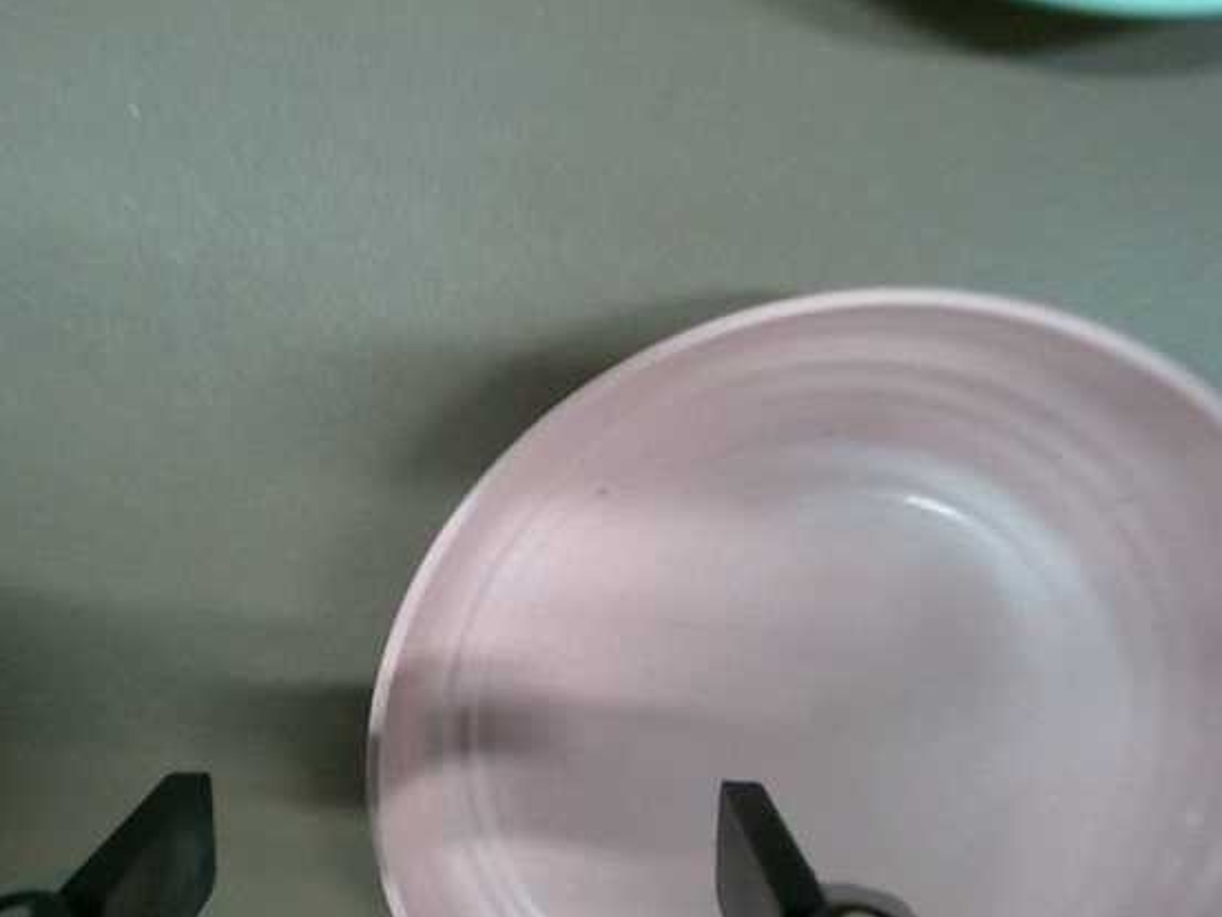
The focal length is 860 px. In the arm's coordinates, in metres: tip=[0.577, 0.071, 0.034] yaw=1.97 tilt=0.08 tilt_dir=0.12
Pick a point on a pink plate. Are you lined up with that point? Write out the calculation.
Pink plate: pixel (871, 554)
Going straight down, the gripper lands at: (478, 752)
Error right in the image ~ 0.086 m
Error up in the image ~ 0.045 m
Image right, in the arm's axes = (cos(yaw), sin(yaw)) = (cos(1.97), sin(1.97)) = (-0.389, 0.921)
Image up, in the arm's axes = (-sin(yaw), cos(yaw)) = (-0.921, -0.389)
Move = error right * image right + error up * image up = 0.086 * (-0.389, 0.921) + 0.045 * (-0.921, -0.389) = (-0.075, 0.062) m
Target = tip + move = (0.577, 0.071) + (-0.075, 0.062) = (0.502, 0.133) m
Distance to move = sqrt((-0.075)**2 + 0.062**2) = 0.097 m
Lined up (within 0.02 m)? 0.097 >= 0.02, so no
